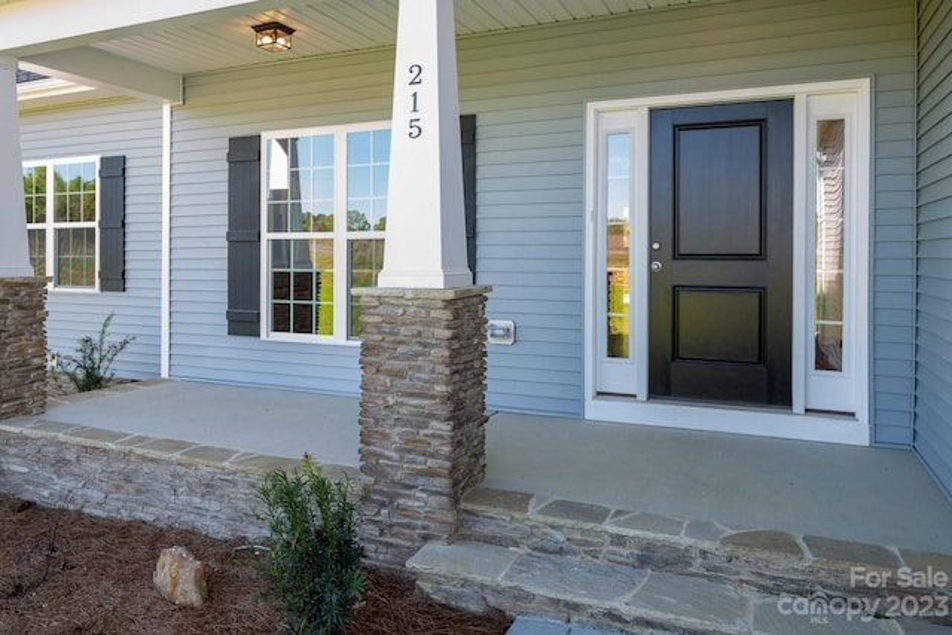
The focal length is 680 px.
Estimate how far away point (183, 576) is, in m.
2.791
